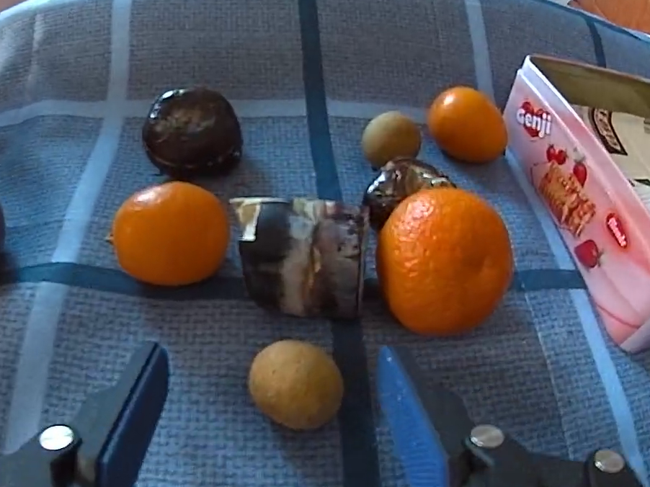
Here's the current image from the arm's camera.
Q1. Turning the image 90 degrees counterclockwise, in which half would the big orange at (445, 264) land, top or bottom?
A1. top

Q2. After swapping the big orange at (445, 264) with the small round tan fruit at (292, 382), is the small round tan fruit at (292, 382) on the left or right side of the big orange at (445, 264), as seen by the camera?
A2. right

